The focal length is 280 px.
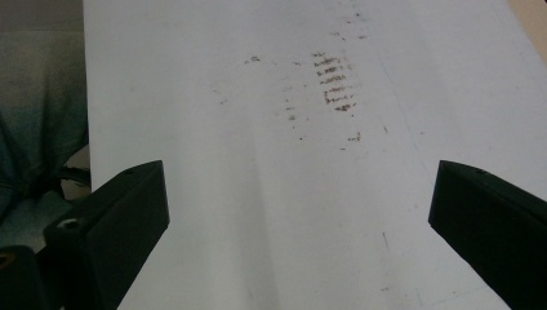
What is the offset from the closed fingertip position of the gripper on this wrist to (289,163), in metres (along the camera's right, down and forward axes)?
(0.006, 0.002, 0.146)

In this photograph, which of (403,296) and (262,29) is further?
(262,29)

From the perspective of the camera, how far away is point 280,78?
28.5 cm

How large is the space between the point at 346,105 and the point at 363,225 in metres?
0.12

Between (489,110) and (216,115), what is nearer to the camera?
(216,115)

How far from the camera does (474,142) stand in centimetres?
28.7

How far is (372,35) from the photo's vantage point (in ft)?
1.03

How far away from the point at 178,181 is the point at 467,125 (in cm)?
29.5

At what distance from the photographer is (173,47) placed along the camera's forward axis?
0.28 m

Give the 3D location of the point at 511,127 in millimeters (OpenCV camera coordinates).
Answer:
(255, -29, 297)

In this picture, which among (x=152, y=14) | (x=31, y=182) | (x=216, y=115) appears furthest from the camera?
(x=31, y=182)

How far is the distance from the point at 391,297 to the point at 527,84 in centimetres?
28.8

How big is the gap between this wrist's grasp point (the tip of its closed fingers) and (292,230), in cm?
14.1

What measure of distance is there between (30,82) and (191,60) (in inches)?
10.58

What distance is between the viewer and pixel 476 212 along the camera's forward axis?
77mm

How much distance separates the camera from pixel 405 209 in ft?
0.84

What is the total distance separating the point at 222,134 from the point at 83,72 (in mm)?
291

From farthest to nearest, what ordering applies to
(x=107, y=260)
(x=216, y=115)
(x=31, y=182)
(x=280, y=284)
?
(x=31, y=182) > (x=216, y=115) > (x=280, y=284) > (x=107, y=260)

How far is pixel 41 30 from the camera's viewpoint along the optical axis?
0.40 metres

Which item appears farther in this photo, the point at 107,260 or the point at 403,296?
the point at 403,296

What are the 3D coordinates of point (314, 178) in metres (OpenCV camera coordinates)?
(0.038, 0.022, 0.257)

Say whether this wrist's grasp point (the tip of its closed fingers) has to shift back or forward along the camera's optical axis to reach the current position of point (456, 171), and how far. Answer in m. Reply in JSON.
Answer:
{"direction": "back", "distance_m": 0.028}

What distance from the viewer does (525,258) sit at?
6.5 cm

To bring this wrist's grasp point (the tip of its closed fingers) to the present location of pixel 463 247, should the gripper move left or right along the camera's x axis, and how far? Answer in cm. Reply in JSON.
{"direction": "right", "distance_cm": 4.8}

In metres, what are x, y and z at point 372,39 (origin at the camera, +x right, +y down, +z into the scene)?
(0.111, -0.129, 0.313)

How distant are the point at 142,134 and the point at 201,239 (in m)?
0.11

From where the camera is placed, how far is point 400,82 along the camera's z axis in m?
0.30
